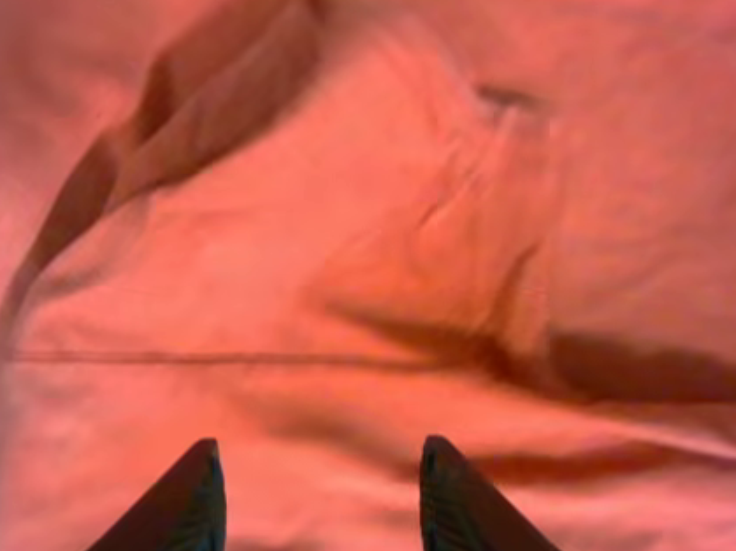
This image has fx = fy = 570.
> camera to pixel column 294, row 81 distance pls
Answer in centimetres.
The camera is 19.9 centimetres from pixel column 294, row 81.
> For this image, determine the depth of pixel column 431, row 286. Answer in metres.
The camera is 0.216 metres from pixel column 431, row 286.
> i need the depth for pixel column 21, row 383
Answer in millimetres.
Estimated at 189 millimetres.
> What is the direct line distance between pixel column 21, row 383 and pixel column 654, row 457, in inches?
roughly 9.5 inches
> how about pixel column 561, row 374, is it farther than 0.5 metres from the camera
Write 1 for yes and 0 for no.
0
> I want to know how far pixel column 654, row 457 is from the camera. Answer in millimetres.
238 millimetres from the camera.
